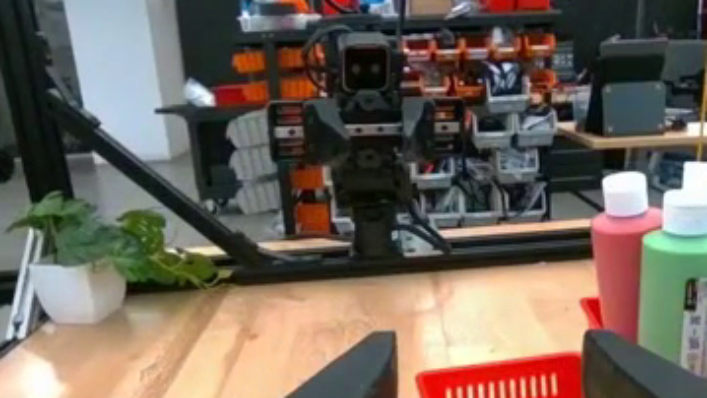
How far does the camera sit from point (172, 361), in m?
Roughly 0.579 meters.

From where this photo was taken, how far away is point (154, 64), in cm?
Roughly 446.6 centimeters.

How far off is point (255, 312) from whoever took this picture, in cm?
That's 67.8 centimeters.

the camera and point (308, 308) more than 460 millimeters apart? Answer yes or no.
yes

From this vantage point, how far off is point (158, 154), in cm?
459.5 centimeters.

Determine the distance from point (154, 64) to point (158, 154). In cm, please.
approx 60.1 centimeters

